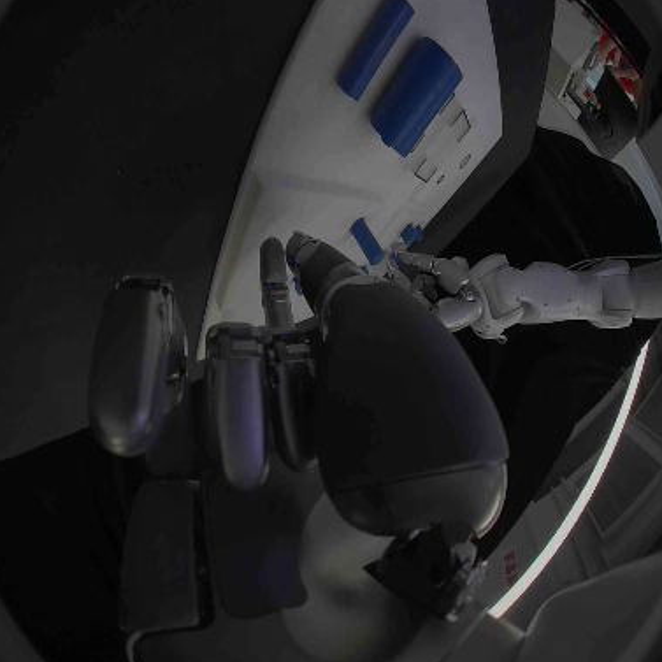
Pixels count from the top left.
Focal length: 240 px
**Question:** Find the depth of the point at <271, 230>. A rough figure will do.
**Answer:** 0.15 meters

**Question:** the camera and the point at <366, 223> less than 0.12 meters apart? Write 1 for yes and 0 for no.
**Answer:** 0

**Question:** Along the viewing direction, how far away is the point at <415, 122>? A rough figure will do.
**Answer:** 0.11 meters

**Question:** If you stretched a string from the point at <415, 122> straight to the point at <209, 58>, how long would it be? A rough figure will do.
**Answer:** 0.12 meters

**Question:** Please compute the straight-line distance between the point at <366, 223> and the point at <283, 85>. A rough figure will do.
**Answer:** 0.15 meters

**Question:** Along the viewing direction, how far away is the point at <167, 116>? A rough figure will do.
**Answer:** 0.07 meters

